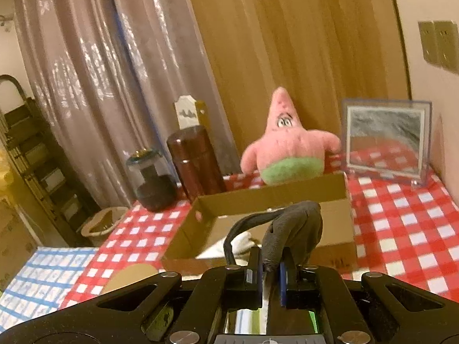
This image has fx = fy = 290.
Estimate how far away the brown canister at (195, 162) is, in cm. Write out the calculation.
Actual span ≈ 10.6 cm
Endpoints: (176, 169), (215, 156)
Span in the image = √((215 - 176)² + (169 - 156)²) = 41 px
Distance from the camera = focal length × actual span / span in the image = 290 × 10.6 / 41 = 75.0 cm
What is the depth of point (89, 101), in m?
1.70
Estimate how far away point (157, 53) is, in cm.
153.7
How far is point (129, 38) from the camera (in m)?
1.47
